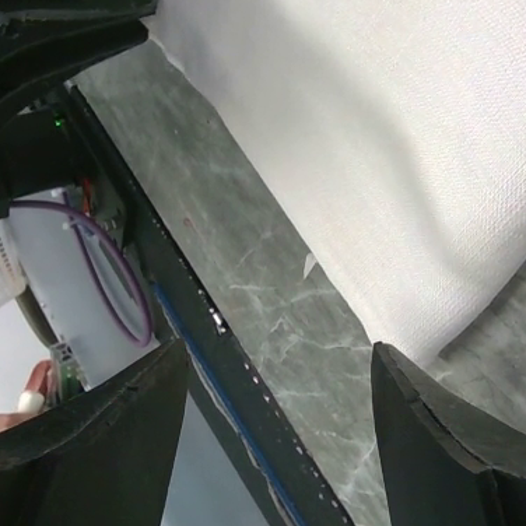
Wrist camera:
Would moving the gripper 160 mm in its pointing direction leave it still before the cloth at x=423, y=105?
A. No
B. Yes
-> A. No
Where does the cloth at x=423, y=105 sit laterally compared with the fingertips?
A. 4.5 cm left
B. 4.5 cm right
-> B. 4.5 cm right
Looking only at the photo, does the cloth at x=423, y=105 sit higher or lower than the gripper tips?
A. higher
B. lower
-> A. higher
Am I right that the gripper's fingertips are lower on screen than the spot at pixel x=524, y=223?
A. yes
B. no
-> A. yes
